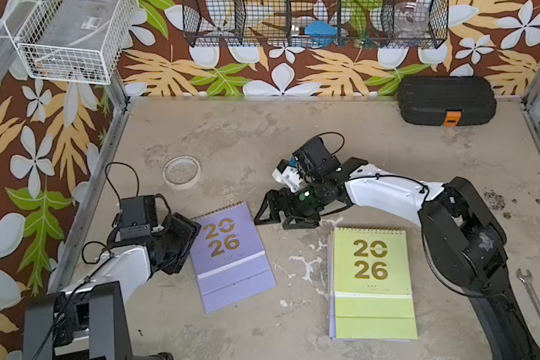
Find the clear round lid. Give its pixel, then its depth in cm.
(182, 171), 107.5 cm
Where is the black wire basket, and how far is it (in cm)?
(259, 0), 101.4 cm
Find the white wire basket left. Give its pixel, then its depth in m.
(72, 27), 0.867 m
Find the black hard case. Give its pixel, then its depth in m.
(433, 100), 1.171 m
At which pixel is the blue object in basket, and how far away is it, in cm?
(319, 32), 95.9 cm
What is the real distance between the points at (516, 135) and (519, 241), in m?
0.334
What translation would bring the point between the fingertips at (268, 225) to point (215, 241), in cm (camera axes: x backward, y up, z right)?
-0.1, -3.5, -11.6
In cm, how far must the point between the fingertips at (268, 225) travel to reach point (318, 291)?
17.6
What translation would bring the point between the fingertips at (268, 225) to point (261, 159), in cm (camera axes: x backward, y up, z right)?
-16.2, 13.8, -3.2
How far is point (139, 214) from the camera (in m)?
0.737
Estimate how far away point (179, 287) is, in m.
0.893
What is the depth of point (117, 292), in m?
0.472
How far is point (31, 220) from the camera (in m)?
0.870
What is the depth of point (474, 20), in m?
1.076
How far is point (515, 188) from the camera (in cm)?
105.1
